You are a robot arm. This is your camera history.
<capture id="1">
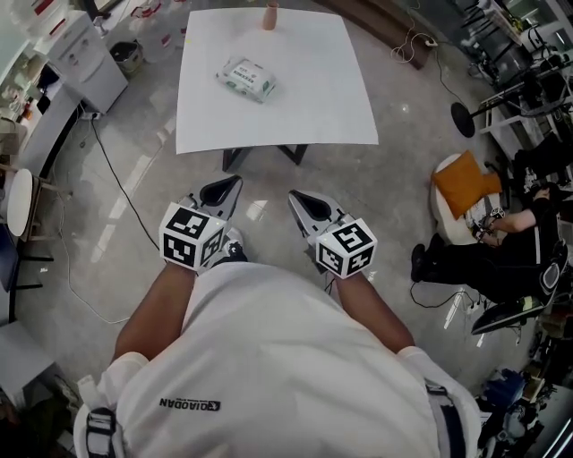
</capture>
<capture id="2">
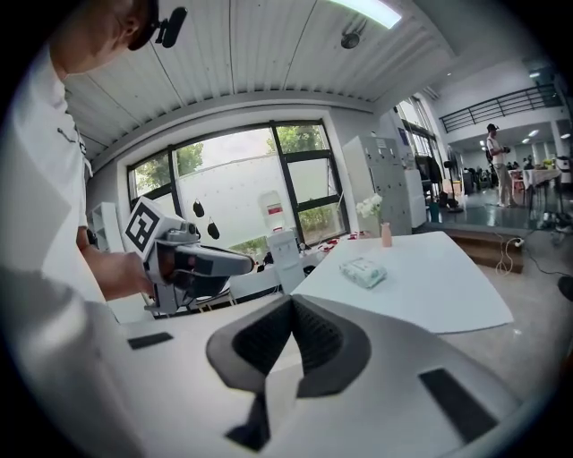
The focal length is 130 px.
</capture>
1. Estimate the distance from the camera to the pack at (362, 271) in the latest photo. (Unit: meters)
0.46
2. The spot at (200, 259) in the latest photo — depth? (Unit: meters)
0.15
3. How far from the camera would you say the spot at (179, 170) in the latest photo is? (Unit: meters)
1.68
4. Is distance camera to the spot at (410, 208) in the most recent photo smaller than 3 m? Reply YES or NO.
YES
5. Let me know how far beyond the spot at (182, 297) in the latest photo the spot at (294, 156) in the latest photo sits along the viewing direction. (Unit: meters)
1.91
